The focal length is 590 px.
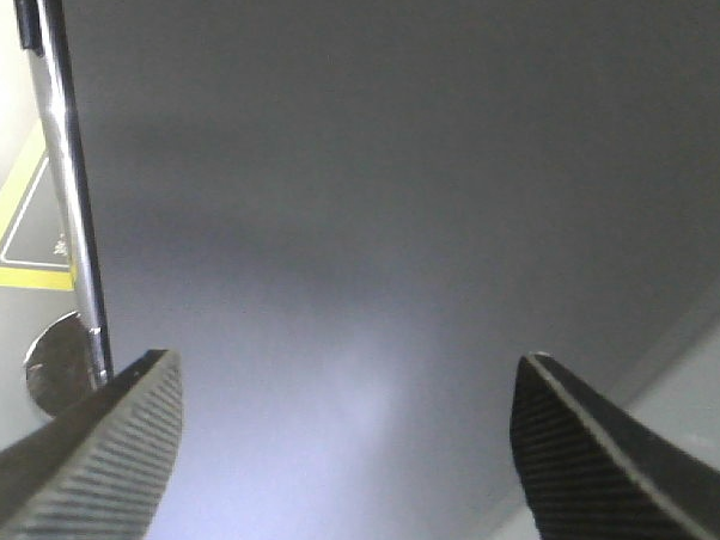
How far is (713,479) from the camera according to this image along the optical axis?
7.8 cm

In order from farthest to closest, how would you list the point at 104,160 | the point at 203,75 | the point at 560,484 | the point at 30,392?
1. the point at 30,392
2. the point at 104,160
3. the point at 203,75
4. the point at 560,484

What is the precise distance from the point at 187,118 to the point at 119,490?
26.2 centimetres

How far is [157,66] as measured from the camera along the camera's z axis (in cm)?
33.1

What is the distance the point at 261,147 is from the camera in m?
0.294

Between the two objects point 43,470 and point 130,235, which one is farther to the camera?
point 130,235

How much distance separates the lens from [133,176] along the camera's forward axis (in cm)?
37.9

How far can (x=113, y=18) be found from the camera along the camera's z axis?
0.327 metres

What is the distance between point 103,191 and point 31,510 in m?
0.383

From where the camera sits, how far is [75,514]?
0.248 feet

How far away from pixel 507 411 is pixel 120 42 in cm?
33.4

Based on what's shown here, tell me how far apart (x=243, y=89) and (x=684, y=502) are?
264 millimetres

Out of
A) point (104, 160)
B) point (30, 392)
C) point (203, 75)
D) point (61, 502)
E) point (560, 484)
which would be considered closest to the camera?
point (61, 502)

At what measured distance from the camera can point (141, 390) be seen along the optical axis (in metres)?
0.098

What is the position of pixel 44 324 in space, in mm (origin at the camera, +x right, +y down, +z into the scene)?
(-761, 131, 1427)

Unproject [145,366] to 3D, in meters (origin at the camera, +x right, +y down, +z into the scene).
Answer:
(-0.038, 0.017, 0.106)

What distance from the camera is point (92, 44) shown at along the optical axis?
1.120 ft

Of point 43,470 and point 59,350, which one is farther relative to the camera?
point 59,350

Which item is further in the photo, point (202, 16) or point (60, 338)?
point (60, 338)

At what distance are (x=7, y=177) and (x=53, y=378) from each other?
74.5cm

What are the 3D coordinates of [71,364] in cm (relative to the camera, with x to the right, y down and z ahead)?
(-64.4, 21.2, 132.3)

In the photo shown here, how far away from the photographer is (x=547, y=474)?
0.106 m

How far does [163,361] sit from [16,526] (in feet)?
0.155
